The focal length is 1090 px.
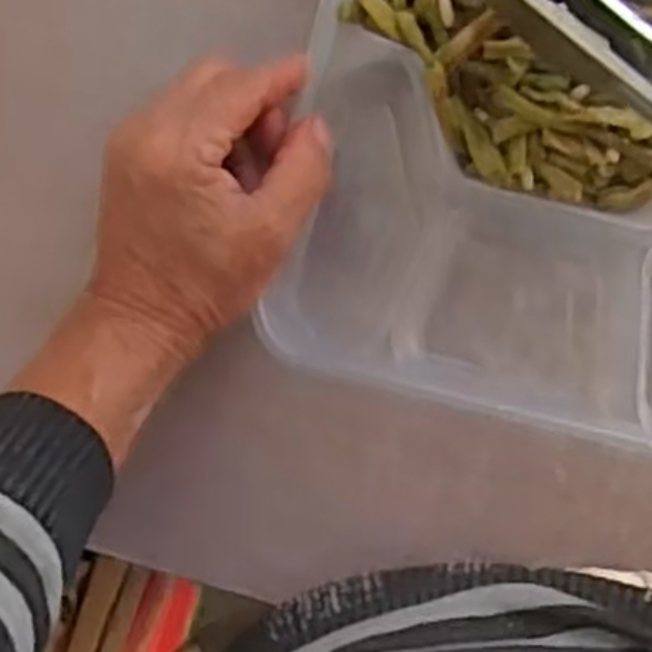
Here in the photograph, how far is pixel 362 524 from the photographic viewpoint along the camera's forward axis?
44.6 centimetres

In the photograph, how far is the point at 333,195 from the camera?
434mm

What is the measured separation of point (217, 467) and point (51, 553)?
100 millimetres

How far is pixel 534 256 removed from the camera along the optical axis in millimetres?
440

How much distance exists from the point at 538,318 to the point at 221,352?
130 mm

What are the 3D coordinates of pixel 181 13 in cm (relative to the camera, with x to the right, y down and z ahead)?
(-6.2, -13.3, 46.2)

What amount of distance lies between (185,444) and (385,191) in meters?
0.13

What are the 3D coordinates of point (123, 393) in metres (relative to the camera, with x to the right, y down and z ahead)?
(-0.070, 0.023, 0.383)

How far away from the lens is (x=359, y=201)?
0.43 m

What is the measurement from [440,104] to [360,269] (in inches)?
2.87

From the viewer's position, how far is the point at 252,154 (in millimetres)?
420

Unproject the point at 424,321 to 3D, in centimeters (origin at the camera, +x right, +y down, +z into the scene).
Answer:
(4.0, -0.2, 44.1)

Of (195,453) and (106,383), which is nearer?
(106,383)

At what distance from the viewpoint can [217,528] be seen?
445 millimetres

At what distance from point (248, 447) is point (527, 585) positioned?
12.9 cm

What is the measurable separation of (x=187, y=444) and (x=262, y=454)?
0.03 metres

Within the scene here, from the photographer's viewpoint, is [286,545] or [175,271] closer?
[175,271]

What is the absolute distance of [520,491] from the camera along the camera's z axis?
0.44m

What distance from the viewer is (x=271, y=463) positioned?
44.4 centimetres

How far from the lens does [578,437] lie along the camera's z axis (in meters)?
0.44
